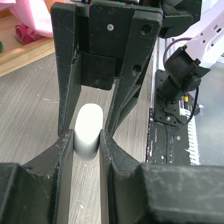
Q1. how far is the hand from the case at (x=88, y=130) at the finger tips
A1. 0.6 inches

